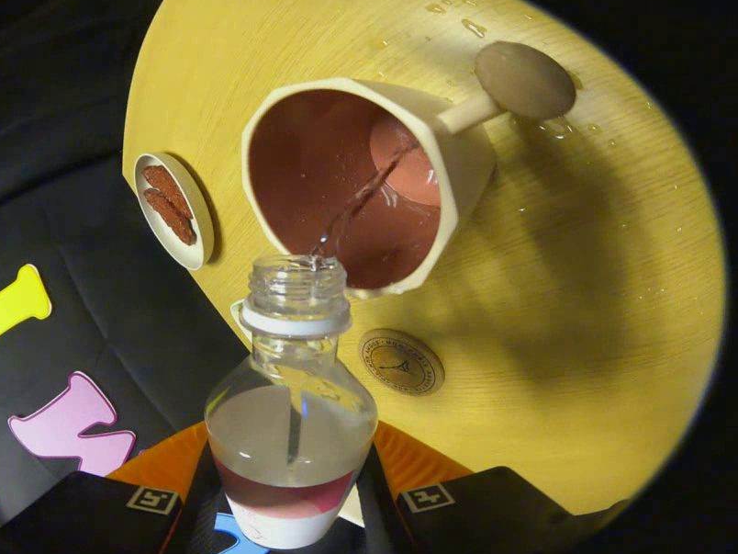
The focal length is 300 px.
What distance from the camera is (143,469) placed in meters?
0.059

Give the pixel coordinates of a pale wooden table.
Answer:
(570,323)

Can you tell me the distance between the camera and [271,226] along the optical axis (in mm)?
123

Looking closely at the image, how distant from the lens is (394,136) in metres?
0.153

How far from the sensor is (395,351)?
279 millimetres

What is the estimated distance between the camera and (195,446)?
3.37 inches

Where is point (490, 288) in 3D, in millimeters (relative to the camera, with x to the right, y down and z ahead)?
(85, 7, 197)

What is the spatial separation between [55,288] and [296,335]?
2.482 feet

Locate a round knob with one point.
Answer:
[524, 80]

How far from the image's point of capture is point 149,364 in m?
0.482

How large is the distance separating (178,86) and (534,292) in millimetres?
402

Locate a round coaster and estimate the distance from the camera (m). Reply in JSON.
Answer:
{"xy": [400, 361], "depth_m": 0.283}

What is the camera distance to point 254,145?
102mm

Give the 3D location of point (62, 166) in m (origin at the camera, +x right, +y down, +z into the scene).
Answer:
(-0.806, -0.400, 0.447)

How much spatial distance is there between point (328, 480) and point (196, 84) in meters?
0.370

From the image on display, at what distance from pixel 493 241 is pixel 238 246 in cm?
30.6

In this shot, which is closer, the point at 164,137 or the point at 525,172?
the point at 525,172

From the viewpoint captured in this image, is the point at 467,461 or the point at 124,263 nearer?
the point at 467,461

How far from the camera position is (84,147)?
18.65 inches

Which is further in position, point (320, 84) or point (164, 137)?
point (164, 137)

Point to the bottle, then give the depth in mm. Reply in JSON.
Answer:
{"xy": [291, 396], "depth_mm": 81}

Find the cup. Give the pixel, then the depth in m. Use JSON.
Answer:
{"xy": [361, 181], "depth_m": 0.160}

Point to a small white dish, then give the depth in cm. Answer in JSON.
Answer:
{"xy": [173, 208], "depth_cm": 35.8}
